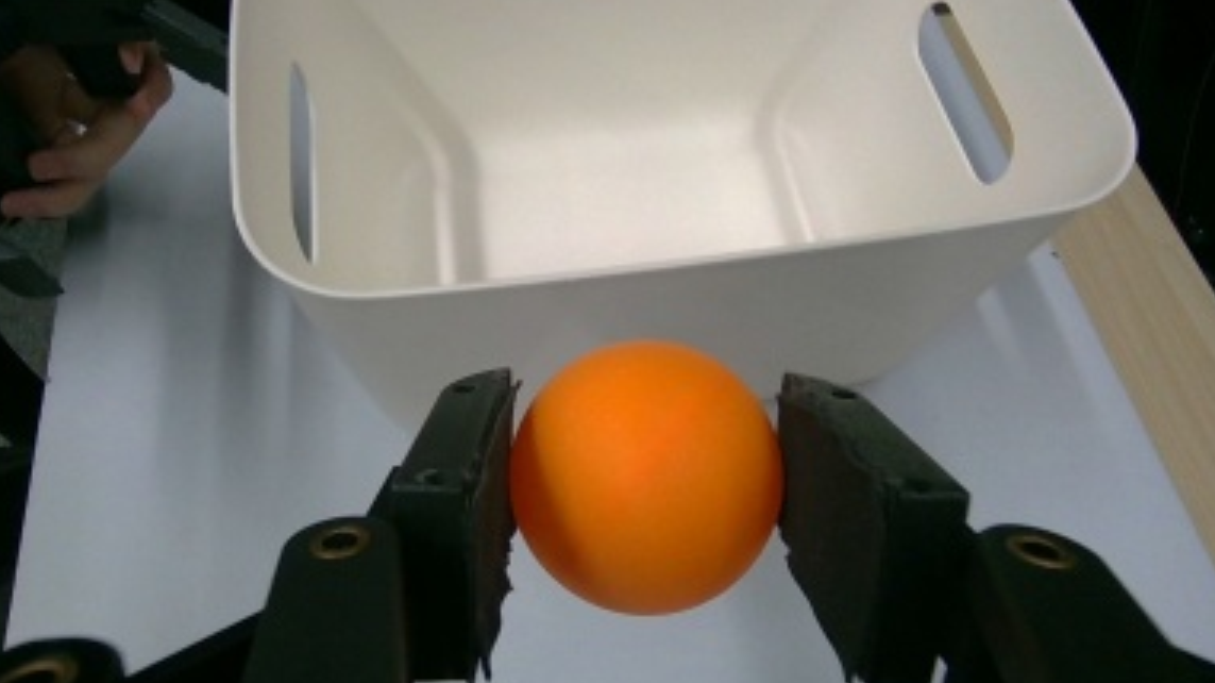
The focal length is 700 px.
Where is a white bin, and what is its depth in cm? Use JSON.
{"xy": [607, 167], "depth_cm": 37.2}
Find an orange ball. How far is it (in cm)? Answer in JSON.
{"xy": [645, 448], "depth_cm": 8.5}
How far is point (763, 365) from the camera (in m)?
0.268
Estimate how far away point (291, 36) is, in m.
0.251
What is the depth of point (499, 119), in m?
0.359
